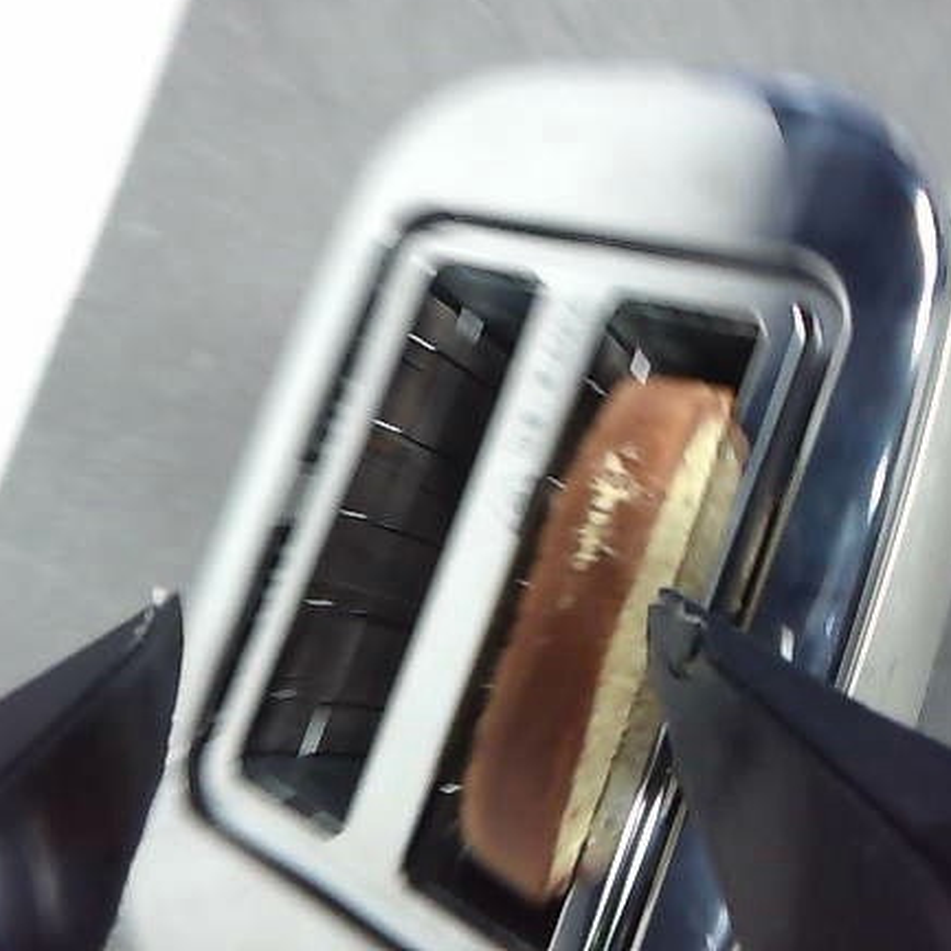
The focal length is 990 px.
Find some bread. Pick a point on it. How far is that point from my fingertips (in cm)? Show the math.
Where the fingertips would meet: pixel (417, 626), depth ≈ 13.3 cm
Bread: pixel (633, 528), depth ≈ 19.1 cm
Ahead = object depth − fingertip depth = 19.1 − 13.3 = 5.8 cm
Right of the fingertips ≈ 4.1 cm
Down from the fingertips ≈ -0.7 cm
Total distance = √(ahead² + right² + down²) = √(5.8² + 4.1² + (-0.7)²) = 7.1 cm
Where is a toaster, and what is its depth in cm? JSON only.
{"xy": [565, 231], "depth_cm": 24.0}
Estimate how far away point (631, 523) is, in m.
0.19
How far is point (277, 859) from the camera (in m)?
0.24
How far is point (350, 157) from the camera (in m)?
0.53
